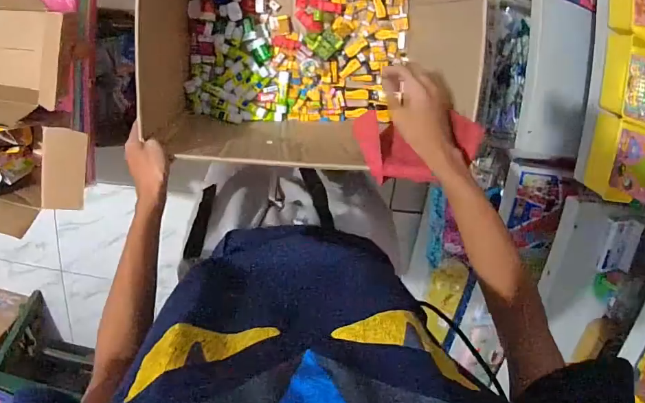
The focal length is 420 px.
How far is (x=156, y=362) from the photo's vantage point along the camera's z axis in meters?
0.283

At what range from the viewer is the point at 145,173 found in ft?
1.678

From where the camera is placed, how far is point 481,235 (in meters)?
0.473

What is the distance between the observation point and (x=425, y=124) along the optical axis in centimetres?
51.7

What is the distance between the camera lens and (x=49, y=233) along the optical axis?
1296 mm

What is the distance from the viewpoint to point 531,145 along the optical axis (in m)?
0.978

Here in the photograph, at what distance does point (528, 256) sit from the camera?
1.071 m

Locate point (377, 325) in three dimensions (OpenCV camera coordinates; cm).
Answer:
(4.6, 9.9, 32.9)

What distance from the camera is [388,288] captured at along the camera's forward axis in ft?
1.496

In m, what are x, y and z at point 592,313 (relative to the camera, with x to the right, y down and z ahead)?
(0.674, 0.276, 0.860)

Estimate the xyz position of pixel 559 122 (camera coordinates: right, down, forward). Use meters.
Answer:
(0.610, -0.184, 0.940)

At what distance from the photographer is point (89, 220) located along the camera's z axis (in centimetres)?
132.5
